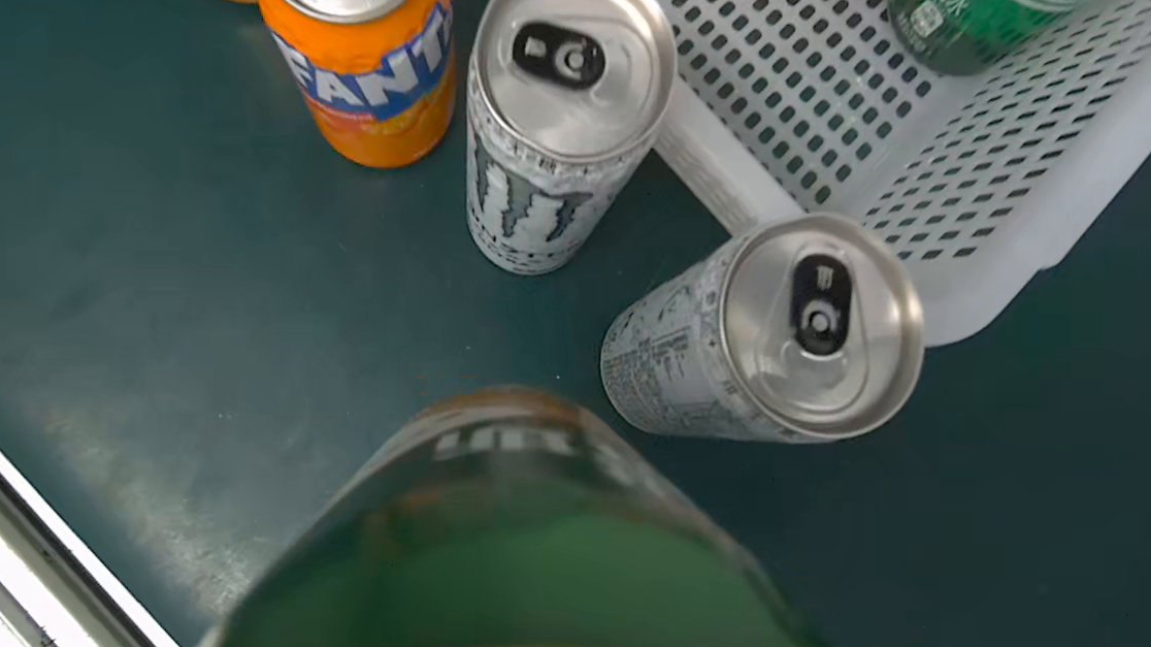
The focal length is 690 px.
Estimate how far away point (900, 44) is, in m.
0.360
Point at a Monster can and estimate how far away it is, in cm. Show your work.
Position in the image: (558, 114)
Opposite edges: (466, 91), (653, 146)
Apparent size = √((653 − 466)² + (146 − 91)²) = 195 px
Real size ≈ 5.2 cm
Distance from the camera = focal length × real size / apparent size = 690 × 5.2 / 195 = 18.4 cm
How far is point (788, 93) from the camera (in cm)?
35.1
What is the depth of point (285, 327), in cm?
31.3
